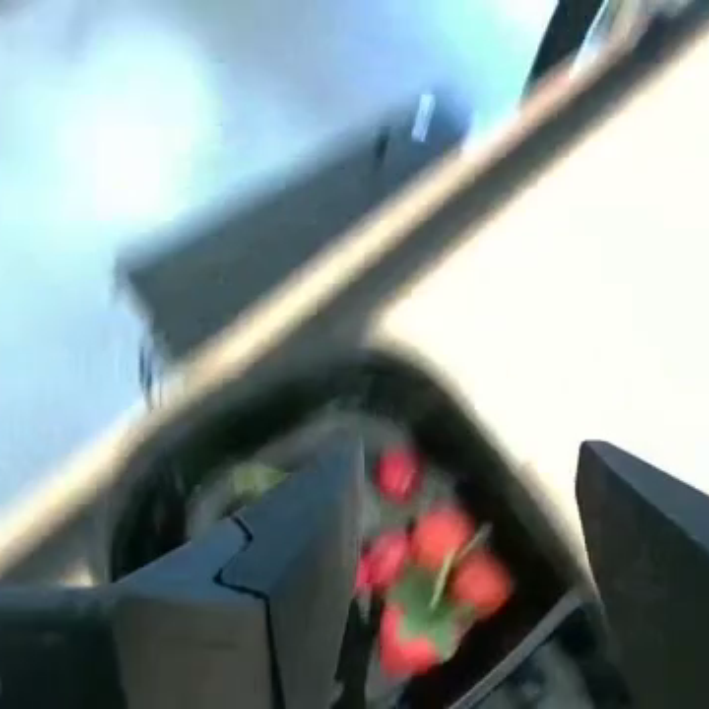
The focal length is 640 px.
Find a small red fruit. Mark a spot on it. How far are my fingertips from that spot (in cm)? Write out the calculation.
Where the fingertips would meet: pixel (476, 472), depth ≈ 11.0 cm
Small red fruit: pixel (479, 580), depth ≈ 23.2 cm
Ahead = object depth − fingertip depth = 23.2 − 11.0 = 12.2 cm
Right of the fingertips ≈ 1.2 cm
Down from the fingertips ≈ 6.1 cm
Distance = √(ahead² + right² + down²) = √(12.2² + 1.2² + 6.1²) = 13.7 cm
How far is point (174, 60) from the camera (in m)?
1.30
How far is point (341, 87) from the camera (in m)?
1.32
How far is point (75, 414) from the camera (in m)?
1.05
